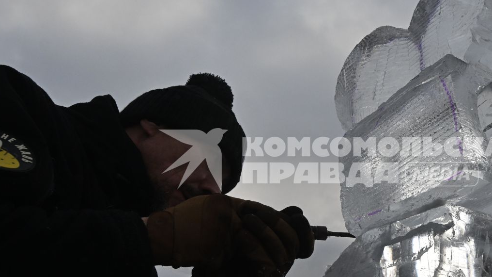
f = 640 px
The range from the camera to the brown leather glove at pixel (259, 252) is 85.0 cm.
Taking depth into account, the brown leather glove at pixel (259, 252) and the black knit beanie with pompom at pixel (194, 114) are 51.7 cm apart.
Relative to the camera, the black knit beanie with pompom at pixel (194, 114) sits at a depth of 128.2 cm.
